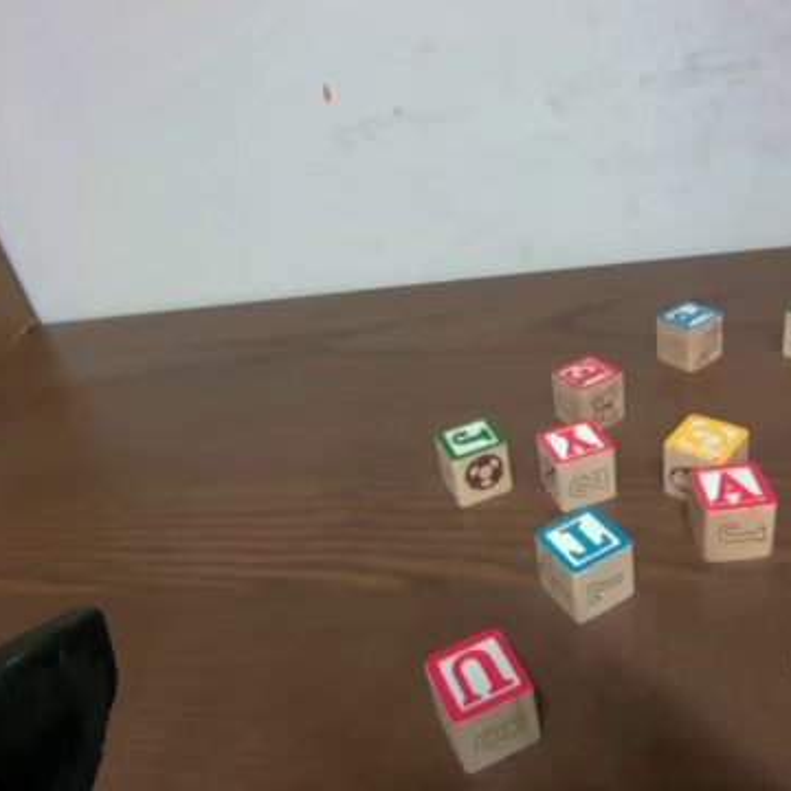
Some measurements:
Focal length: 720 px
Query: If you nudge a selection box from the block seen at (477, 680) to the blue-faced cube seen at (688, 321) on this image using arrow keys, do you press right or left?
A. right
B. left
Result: A
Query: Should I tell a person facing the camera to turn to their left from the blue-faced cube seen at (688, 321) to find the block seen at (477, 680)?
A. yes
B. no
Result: B
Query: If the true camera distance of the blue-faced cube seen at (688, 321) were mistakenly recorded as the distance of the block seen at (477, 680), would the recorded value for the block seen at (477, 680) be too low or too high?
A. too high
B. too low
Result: A
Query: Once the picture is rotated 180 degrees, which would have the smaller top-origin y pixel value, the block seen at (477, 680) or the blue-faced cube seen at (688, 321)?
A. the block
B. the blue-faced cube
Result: A
